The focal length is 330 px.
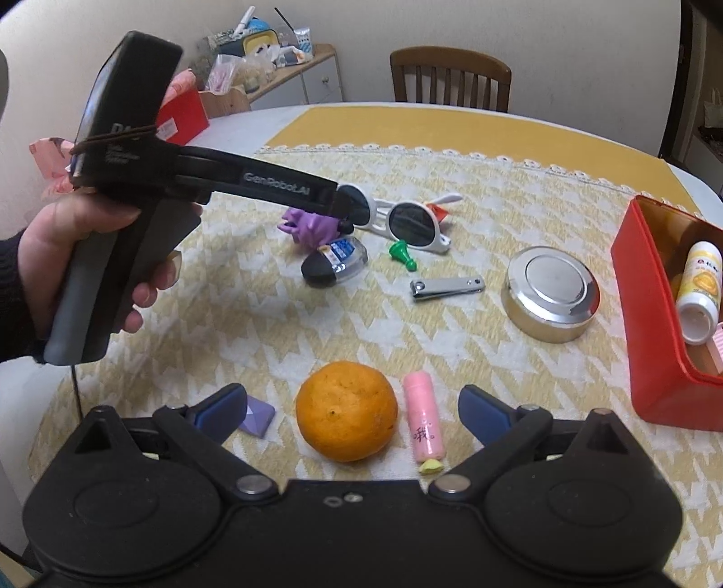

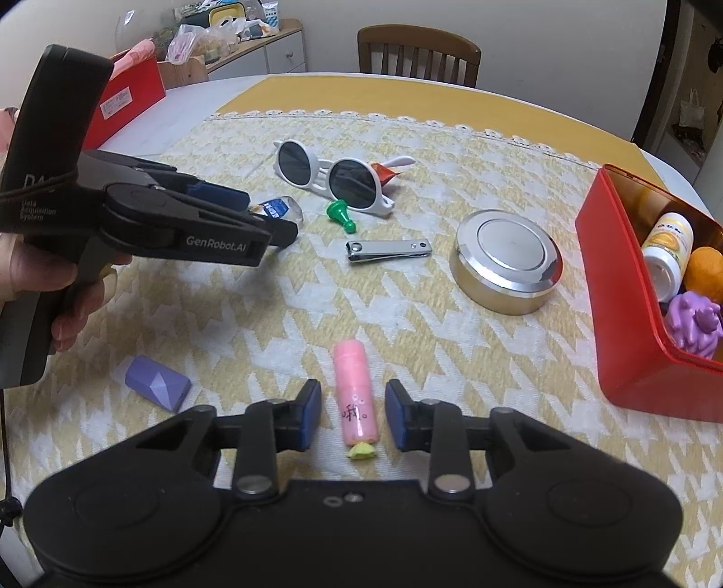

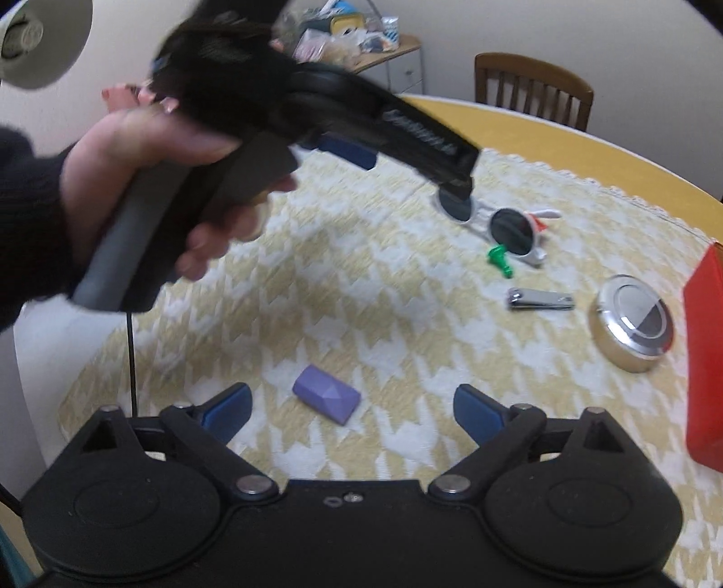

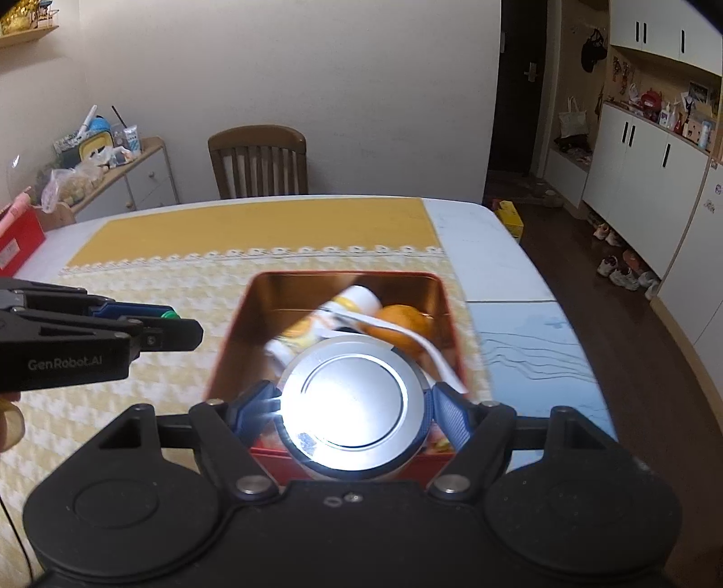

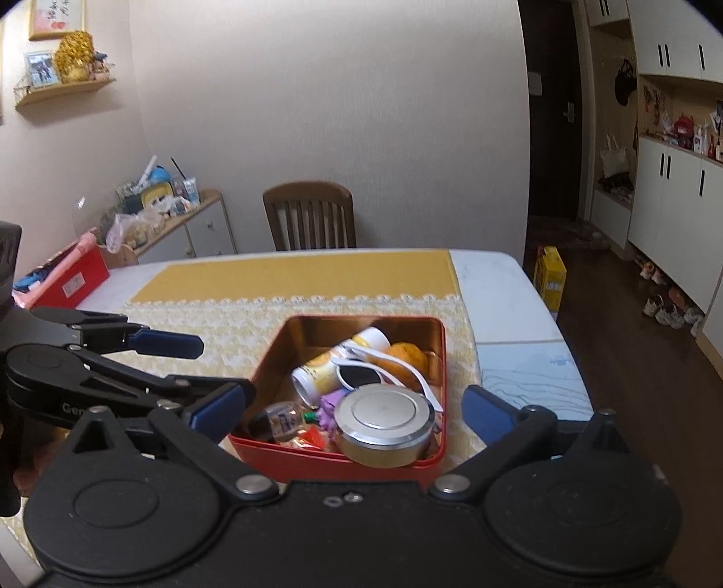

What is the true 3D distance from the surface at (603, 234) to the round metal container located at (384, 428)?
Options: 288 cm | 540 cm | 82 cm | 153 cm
288 cm
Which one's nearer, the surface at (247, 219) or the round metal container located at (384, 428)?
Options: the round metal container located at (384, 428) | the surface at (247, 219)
the round metal container located at (384, 428)
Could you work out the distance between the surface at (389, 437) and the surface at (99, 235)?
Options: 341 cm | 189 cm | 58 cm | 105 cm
105 cm
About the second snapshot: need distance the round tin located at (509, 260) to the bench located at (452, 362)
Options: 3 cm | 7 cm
7 cm
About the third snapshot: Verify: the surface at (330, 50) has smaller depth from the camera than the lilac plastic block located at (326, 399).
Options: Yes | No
No
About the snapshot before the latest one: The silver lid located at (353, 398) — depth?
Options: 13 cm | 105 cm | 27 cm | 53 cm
13 cm
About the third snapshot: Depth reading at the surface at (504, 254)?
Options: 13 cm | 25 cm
25 cm
